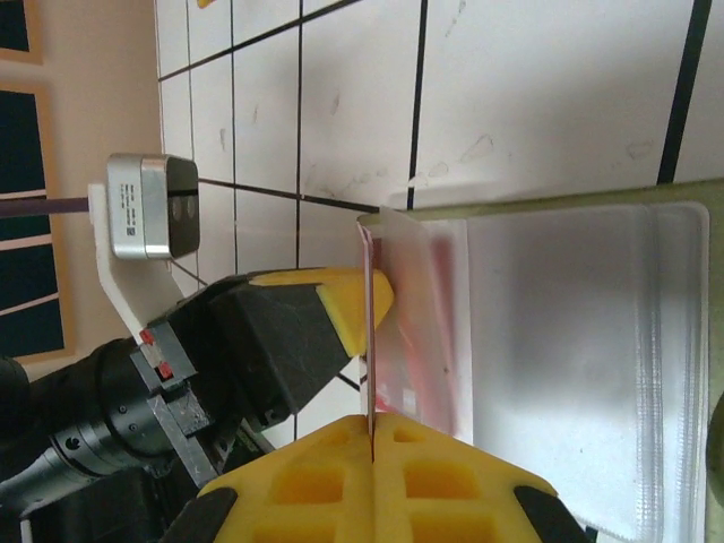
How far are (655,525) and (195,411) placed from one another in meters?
0.153

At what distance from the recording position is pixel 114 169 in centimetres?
17.1

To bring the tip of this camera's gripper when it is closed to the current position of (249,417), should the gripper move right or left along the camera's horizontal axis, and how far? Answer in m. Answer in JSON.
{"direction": "left", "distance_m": 0.050}

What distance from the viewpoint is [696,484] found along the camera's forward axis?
11.8cm

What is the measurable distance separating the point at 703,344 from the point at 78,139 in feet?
2.023

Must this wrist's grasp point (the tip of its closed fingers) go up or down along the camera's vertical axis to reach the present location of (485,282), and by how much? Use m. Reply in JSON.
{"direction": "up", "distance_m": 0.032}

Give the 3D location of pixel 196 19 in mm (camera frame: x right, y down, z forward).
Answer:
(-142, -220, 380)

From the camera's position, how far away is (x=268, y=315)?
0.180 meters

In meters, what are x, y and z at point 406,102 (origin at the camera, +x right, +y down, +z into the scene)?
(0.020, -0.077, 0.196)

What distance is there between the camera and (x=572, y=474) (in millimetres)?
146

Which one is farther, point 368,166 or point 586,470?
point 368,166

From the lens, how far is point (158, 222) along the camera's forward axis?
176 millimetres

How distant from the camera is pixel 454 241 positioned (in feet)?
0.602

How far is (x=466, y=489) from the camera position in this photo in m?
0.069

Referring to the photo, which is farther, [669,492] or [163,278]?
[163,278]

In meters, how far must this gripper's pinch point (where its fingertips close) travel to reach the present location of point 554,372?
0.081

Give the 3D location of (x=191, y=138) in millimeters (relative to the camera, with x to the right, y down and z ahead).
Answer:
(-161, -131, 423)

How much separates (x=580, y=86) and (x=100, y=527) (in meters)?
0.378

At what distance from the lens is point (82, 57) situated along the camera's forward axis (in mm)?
507

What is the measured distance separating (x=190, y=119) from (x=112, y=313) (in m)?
0.311

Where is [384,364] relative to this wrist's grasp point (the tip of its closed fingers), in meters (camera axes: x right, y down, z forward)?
(0.009, 0.010, 0.130)

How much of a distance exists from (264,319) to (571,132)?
0.129 m

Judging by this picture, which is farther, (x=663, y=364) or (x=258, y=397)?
(x=258, y=397)

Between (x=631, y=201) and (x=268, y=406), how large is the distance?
0.507 ft

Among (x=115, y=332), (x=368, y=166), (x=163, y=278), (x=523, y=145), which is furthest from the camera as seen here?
(x=115, y=332)

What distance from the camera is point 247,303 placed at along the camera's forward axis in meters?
0.179

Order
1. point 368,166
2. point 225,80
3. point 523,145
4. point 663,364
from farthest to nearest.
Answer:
point 225,80
point 368,166
point 523,145
point 663,364
